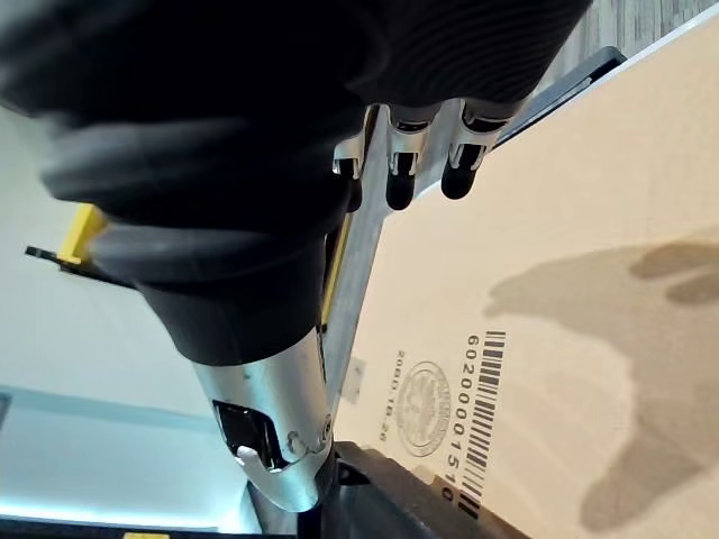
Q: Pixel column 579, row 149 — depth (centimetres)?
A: ~20.4 centimetres.
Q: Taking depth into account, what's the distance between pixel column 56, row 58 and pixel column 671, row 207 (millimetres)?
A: ~212 millimetres.
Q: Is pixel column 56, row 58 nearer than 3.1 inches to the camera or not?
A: Yep.
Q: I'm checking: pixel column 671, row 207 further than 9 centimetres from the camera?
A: Yep.
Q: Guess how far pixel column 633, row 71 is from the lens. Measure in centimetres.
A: ~18.6 centimetres.
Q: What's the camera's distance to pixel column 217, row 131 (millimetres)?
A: ~46 millimetres.
